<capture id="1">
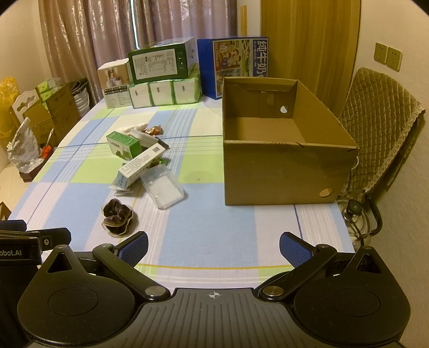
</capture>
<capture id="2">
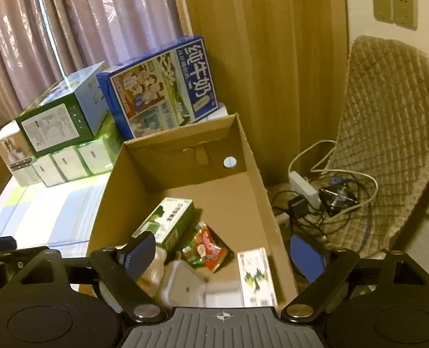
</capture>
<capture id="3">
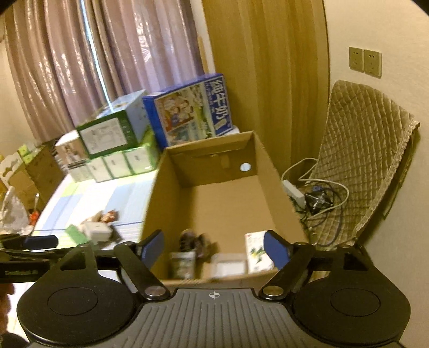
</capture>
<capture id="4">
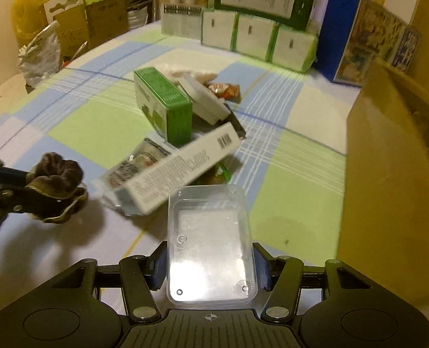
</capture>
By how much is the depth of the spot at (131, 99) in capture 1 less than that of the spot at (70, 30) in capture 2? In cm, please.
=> 55.2 cm.
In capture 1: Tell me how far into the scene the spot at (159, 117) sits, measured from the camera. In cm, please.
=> ~61.0 cm.
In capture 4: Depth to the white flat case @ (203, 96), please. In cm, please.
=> ~24.4 cm.
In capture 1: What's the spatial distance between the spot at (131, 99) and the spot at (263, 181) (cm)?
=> ~60.2 cm.
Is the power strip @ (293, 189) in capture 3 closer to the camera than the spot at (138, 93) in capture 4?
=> No.
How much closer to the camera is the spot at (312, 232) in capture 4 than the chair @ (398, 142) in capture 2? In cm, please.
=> 32.5 cm.
